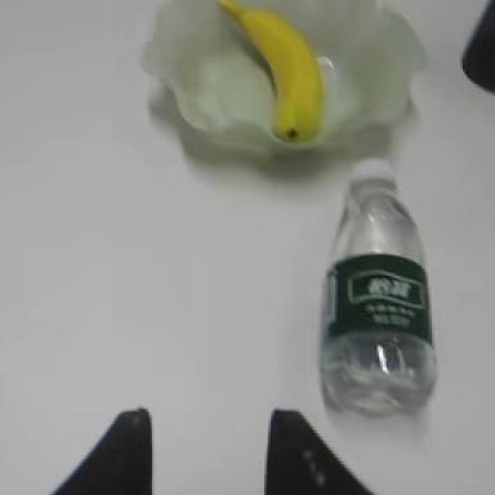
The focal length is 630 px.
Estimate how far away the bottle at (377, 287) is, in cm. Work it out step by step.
Actual size ≈ 5.5 cm
Endpoints: (325, 287), (427, 287)
Size in the image = 427 - 325 = 102 px
Distance from the camera = focal length × actual size / size in the image = 630 × 5.5 / 102 = 34.0 cm
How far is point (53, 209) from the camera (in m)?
0.45
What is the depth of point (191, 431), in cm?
35.6
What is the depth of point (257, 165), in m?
0.48
